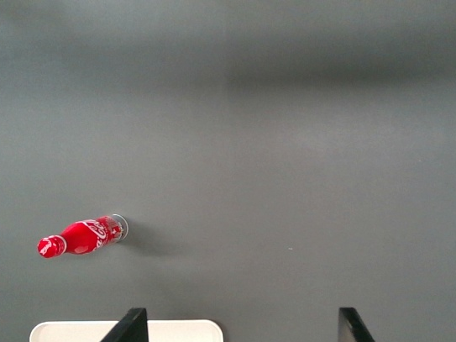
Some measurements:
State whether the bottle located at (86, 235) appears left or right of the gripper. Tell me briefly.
Left, I think.
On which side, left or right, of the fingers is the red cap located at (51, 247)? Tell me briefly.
Left, judging by the image.
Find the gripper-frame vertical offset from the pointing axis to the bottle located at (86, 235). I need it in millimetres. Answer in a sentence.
Move the gripper 41 millimetres down.
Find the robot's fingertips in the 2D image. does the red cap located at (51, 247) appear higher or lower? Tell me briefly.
The red cap located at (51, 247) is higher in the 2D image.
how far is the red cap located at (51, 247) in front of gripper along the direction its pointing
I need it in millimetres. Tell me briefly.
About 265 millimetres along the axis.
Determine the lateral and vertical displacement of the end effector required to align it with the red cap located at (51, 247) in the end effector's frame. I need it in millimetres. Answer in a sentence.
Go 268 millimetres left and 41 millimetres down.
